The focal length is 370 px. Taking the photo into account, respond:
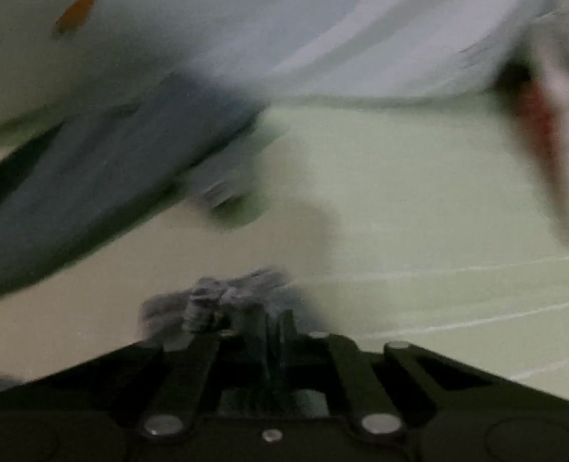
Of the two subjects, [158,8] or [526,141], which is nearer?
[158,8]

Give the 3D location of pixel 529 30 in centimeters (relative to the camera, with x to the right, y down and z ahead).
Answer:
(28.3, -22.8, 31.0)

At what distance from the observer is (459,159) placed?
0.36 metres

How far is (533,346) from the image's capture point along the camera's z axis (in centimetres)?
21.8

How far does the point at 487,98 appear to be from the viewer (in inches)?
17.73

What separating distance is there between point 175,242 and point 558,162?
1.196 ft

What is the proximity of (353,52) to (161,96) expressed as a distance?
22.9 cm

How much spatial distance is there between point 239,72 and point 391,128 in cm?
18.4

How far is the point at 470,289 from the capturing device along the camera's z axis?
10.07 inches

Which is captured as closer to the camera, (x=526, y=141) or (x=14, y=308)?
(x=14, y=308)

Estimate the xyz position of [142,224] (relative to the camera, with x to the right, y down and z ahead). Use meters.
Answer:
(-0.126, -0.006, 0.314)

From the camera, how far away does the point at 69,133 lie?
15.59 inches

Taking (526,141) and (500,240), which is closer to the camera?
(500,240)

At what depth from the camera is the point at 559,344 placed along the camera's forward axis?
215 millimetres

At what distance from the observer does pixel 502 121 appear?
41.2 cm

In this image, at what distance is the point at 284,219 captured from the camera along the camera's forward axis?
31.2cm

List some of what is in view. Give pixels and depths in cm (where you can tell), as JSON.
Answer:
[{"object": "denim", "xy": [57, 199], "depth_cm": 33.4}, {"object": "mat", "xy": [416, 204], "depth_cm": 31.6}, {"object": "jeans", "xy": [212, 299]}]

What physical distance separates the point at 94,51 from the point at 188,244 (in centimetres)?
24.3
